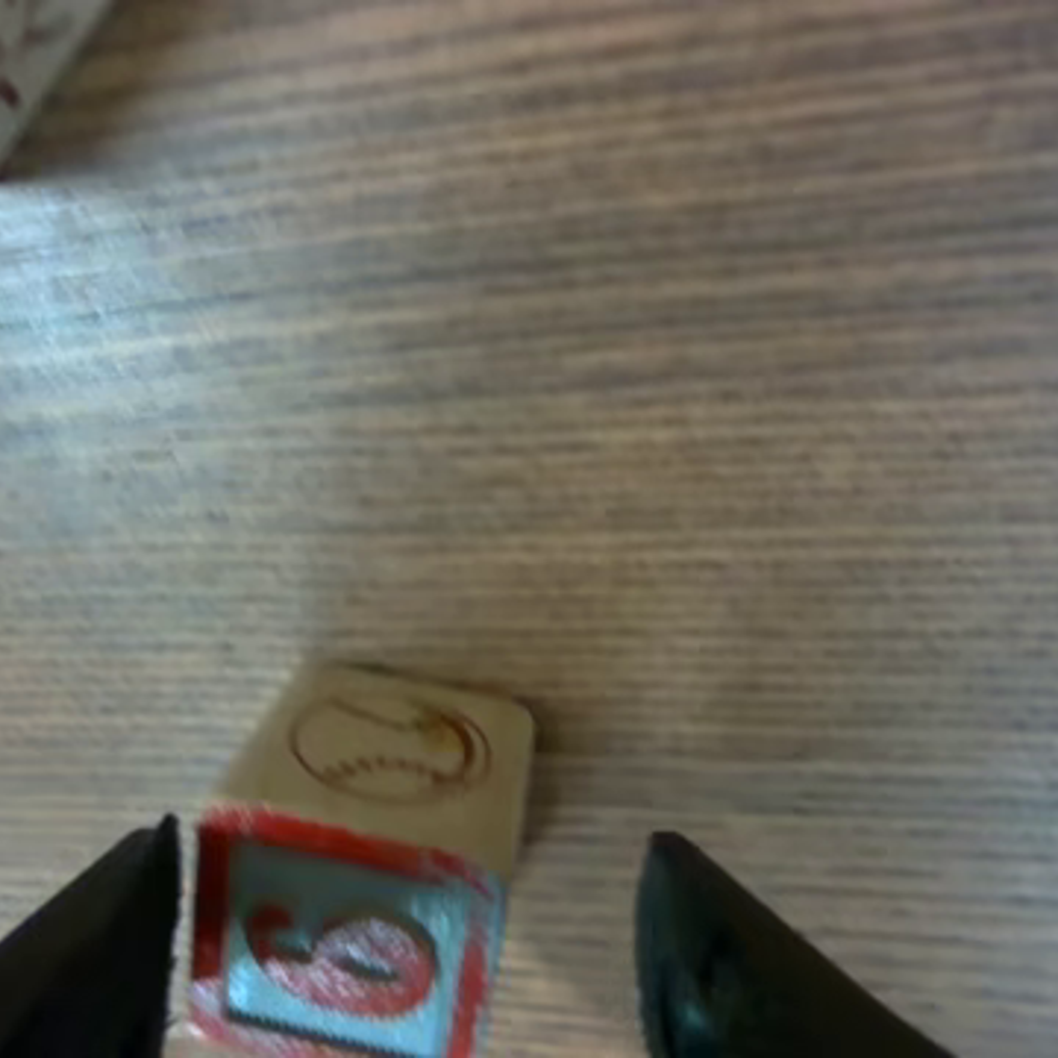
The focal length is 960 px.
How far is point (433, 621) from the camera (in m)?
0.11
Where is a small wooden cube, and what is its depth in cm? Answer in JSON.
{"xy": [362, 821], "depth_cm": 8.9}
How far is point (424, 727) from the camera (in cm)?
10.5
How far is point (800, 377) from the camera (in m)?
0.10
